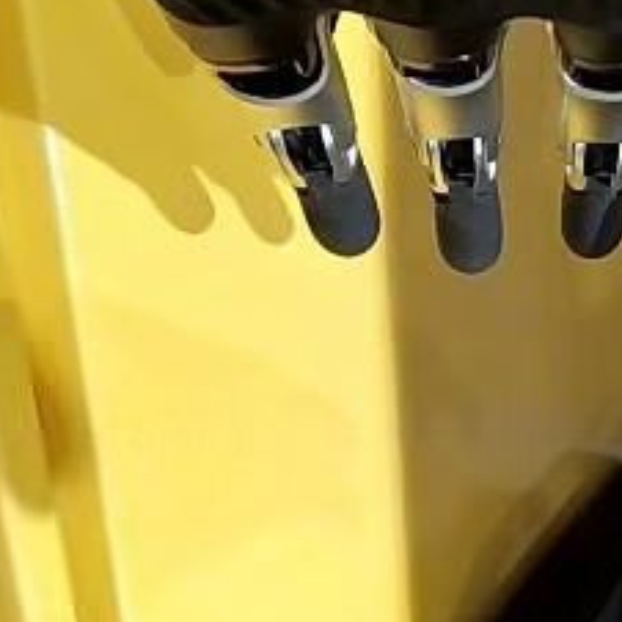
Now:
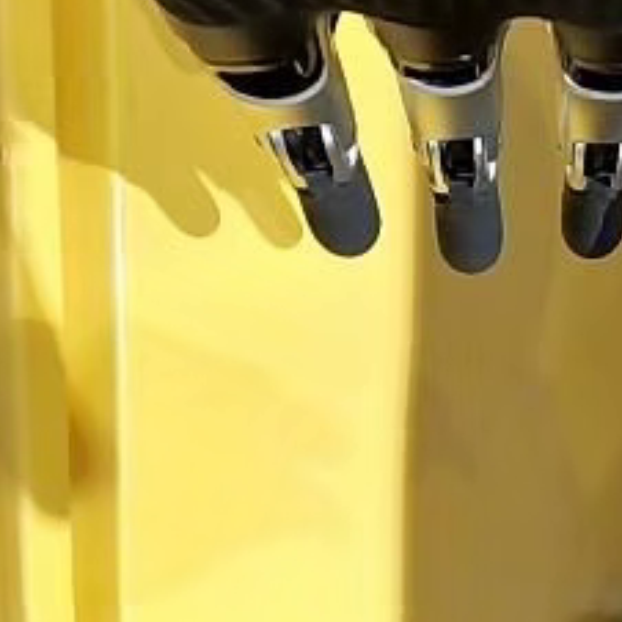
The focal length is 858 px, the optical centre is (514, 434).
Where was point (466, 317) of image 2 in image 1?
hidden
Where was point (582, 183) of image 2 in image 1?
on the gripper
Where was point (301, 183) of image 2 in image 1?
on the gripper
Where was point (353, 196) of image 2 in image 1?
on the gripper
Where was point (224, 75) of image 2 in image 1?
on the gripper
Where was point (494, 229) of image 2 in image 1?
on the gripper
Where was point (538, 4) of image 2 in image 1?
on the gripper
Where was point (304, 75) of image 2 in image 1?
on the gripper
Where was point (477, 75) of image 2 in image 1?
on the gripper
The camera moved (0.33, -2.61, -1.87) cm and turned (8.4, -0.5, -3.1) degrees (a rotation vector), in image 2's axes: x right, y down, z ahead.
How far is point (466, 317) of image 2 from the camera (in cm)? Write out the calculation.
Match in image 1: hidden, so can't triangulate
Estimated depth ≈ 29.5 cm
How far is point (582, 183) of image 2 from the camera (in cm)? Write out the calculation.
Match in image 1: it moves with the camera, so can't triangulate
Estimated depth ≈ 16.5 cm
